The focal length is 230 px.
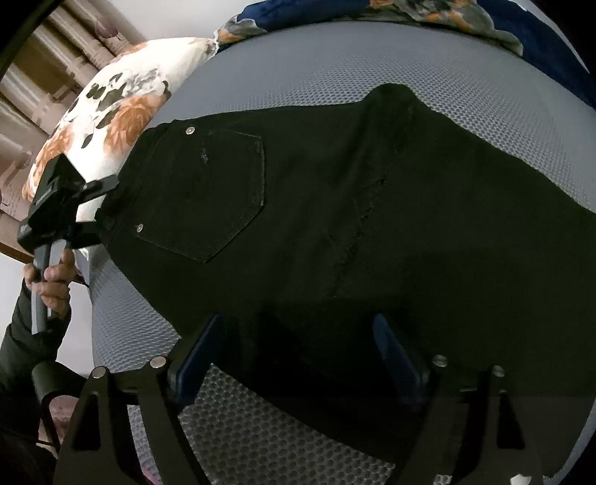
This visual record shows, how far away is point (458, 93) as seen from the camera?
0.15 meters

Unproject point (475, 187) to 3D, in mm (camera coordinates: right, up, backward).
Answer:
(116, 42, -111)

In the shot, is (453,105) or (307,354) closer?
(307,354)

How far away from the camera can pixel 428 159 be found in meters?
0.13

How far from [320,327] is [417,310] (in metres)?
0.05

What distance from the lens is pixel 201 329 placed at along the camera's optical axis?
0.09 metres

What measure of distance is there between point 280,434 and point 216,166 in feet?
0.69

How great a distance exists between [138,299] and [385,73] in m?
0.36

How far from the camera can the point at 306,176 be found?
0.493 ft

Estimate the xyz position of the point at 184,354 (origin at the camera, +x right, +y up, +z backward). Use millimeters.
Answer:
(-43, -39, -73)

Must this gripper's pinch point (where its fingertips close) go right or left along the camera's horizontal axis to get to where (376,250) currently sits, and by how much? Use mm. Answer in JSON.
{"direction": "right", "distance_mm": 44}

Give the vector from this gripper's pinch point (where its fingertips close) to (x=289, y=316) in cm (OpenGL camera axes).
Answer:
(-0.5, -0.1, -0.1)

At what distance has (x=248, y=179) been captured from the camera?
16.6 cm

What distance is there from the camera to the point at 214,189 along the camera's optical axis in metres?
0.17

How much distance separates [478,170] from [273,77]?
271 millimetres

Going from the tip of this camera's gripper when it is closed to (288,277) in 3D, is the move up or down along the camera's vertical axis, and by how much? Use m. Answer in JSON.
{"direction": "up", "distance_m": 0.021}

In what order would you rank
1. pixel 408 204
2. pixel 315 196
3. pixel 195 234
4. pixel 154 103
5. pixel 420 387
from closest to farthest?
pixel 420 387, pixel 408 204, pixel 315 196, pixel 195 234, pixel 154 103

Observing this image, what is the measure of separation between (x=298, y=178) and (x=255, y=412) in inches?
6.36

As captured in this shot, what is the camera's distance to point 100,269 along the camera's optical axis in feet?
0.81

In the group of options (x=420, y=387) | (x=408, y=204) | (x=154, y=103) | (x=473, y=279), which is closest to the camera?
(x=420, y=387)

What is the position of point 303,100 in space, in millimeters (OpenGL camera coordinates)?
(6, 159, -203)

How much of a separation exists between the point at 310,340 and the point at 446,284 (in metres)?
0.08

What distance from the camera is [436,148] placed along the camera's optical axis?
124 millimetres

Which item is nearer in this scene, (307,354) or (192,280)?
(307,354)

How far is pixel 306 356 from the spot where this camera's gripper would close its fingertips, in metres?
0.02

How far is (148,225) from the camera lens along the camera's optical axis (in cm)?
18.8

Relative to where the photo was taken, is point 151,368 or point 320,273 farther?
point 320,273
